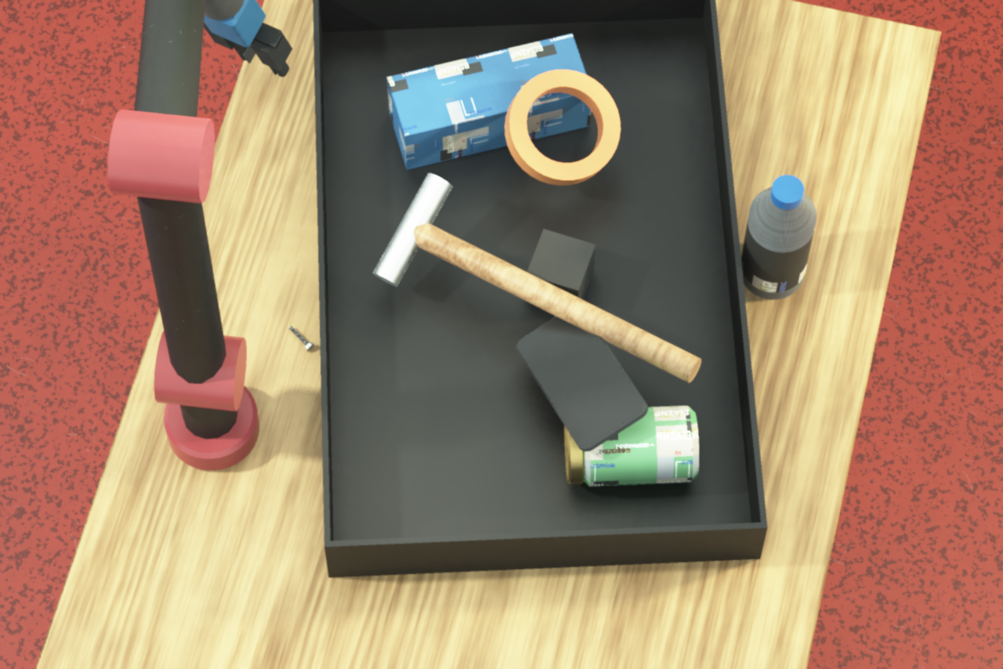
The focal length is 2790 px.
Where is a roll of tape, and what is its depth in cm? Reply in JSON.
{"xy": [582, 92], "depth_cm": 270.1}
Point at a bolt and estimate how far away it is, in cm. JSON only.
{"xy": [307, 345], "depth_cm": 266.9}
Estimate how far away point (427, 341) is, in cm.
267.8
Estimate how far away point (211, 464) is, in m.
2.60
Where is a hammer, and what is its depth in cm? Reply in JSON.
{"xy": [518, 282], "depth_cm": 261.9}
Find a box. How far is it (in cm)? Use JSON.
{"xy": [480, 101], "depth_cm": 272.2}
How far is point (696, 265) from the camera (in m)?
2.72
